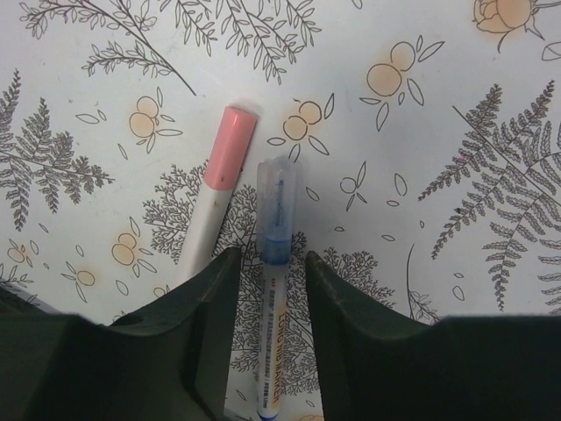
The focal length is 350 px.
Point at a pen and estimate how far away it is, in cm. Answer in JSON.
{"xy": [238, 123], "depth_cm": 12.6}
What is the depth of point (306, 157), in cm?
13.7
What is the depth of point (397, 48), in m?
0.122
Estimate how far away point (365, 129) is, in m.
0.132
